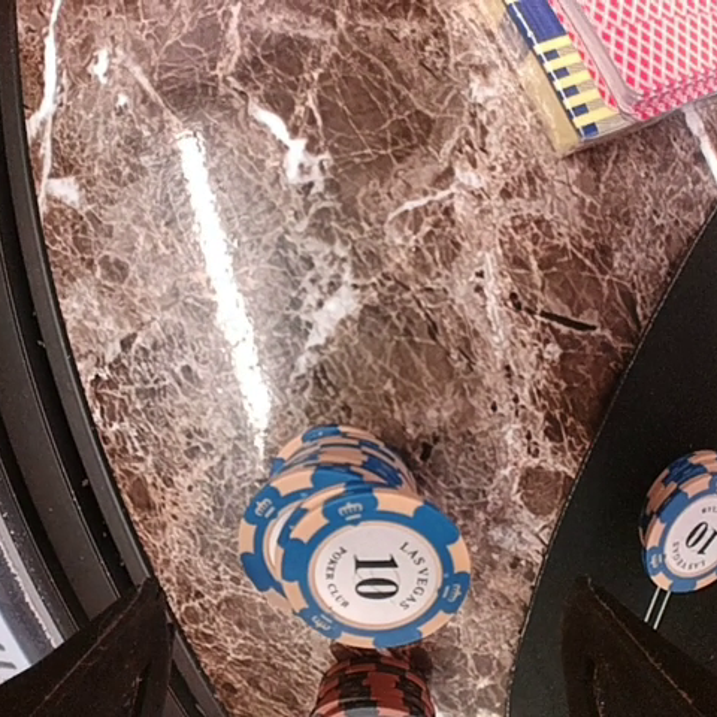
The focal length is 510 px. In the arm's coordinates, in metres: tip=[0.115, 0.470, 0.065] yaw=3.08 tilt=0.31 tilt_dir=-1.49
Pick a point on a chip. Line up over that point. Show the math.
Chip: at (375, 563)
Spot straight below the gripper: (367, 601)
Offset right in the image ≈ 0.001 m
Offset up in the image ≈ 0.010 m
Image right, in the arm's axes = (cos(yaw), sin(yaw)) = (cos(3.08), sin(3.08)) = (-0.998, 0.062)
Image up, in the arm's axes = (-sin(yaw), cos(yaw)) = (-0.062, -0.998)
Move = offset right × image right + offset up × image up = 0.001 × (-0.998, 0.062) + 0.010 × (-0.062, -0.998) = (-0.002, -0.010) m
Target = tip + move = (0.115, 0.470) + (-0.002, -0.010) = (0.113, 0.460) m
Length of the move = √((-0.002)² + (-0.010)²) = 0.010 m
Already lined up (within 0.02 m)? 0.010 < 0.02, so yes
